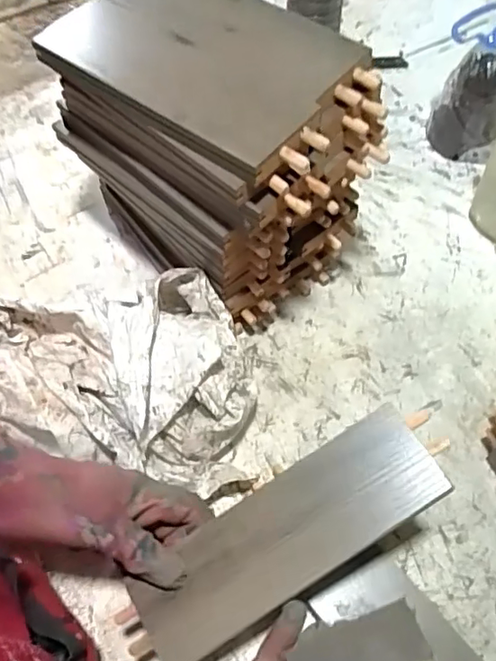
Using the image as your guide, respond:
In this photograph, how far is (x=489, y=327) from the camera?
1.571 ft

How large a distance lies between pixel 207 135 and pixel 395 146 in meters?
0.32

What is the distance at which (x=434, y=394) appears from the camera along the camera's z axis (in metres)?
0.45

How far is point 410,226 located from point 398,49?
0.26 metres

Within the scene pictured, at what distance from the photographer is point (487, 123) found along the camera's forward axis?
0.57 metres

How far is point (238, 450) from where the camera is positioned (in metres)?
0.43

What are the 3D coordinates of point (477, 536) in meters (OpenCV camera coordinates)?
(0.170, 0.153, 0.384)

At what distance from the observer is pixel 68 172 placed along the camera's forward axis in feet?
2.05

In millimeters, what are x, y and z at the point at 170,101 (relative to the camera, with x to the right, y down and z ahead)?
(-49, -143, 376)

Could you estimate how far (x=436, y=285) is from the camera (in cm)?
50.7

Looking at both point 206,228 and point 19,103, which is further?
point 19,103

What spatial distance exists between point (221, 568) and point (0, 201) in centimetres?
46.5

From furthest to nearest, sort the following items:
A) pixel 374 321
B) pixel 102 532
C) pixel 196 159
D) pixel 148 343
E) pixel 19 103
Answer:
pixel 19 103, pixel 374 321, pixel 148 343, pixel 196 159, pixel 102 532

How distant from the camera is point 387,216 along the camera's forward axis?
1.823 feet

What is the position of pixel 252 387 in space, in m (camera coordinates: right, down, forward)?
(0.004, 0.046, 0.428)

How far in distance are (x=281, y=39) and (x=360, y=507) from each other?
12.42 inches

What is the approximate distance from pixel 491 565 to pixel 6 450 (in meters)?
0.34

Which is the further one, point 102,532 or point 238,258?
point 238,258

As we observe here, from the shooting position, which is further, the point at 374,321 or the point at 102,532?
the point at 374,321

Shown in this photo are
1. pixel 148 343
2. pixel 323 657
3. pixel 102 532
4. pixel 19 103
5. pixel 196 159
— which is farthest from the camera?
pixel 19 103

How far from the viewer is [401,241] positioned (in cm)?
53.7

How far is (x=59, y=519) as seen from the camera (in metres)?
0.30

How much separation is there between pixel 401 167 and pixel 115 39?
304 millimetres
